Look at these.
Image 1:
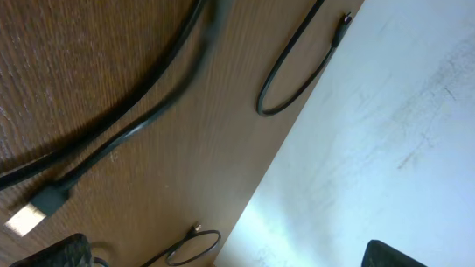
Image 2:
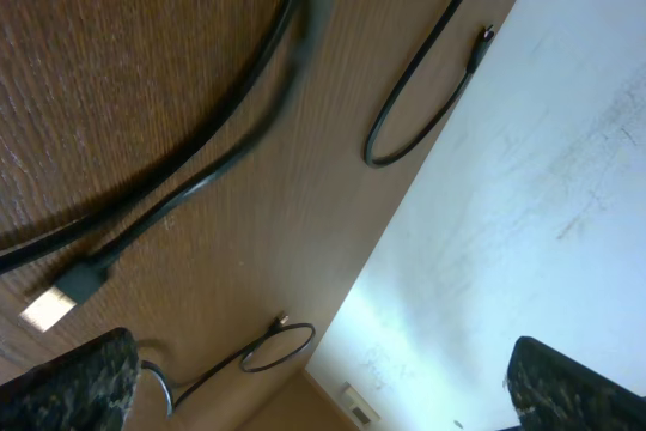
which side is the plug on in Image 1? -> Left.
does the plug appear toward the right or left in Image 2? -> Left.
